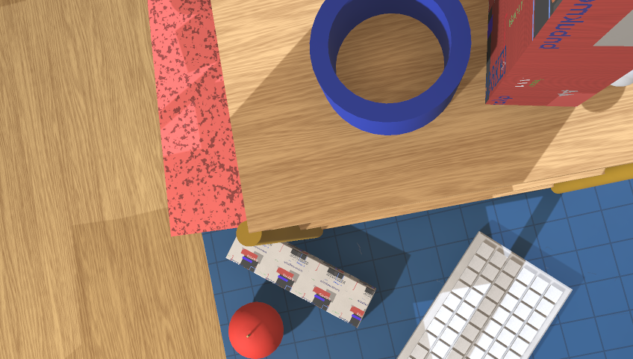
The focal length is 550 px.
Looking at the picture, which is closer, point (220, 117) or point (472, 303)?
point (472, 303)

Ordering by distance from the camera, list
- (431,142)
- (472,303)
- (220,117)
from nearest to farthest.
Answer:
(431,142)
(472,303)
(220,117)

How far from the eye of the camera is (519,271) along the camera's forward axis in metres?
0.682

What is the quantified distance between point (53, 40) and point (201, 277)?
0.935m

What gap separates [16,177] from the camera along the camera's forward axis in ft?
5.918

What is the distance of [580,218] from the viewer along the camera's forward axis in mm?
690

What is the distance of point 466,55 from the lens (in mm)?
333

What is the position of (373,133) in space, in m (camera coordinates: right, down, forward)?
(0.040, -0.032, 0.384)

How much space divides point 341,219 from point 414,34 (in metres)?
0.220

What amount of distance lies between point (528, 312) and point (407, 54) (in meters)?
0.428

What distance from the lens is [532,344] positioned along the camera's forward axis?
0.672 metres

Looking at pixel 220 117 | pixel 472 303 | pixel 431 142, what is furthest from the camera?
pixel 220 117

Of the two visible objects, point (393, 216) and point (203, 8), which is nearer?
point (393, 216)

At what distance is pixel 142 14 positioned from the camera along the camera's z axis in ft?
5.880

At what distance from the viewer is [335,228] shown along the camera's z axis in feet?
2.401

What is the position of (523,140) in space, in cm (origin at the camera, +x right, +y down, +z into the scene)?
(14.0, -2.6, 37.1)

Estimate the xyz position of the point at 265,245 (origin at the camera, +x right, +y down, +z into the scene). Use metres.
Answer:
(-0.066, 0.085, 0.704)

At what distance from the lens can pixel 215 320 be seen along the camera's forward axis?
1.671 m

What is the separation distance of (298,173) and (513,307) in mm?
416

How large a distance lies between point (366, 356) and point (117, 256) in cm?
123.4

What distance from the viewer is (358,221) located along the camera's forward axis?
0.713 m

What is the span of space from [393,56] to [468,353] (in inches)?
17.30

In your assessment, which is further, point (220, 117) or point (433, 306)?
point (220, 117)
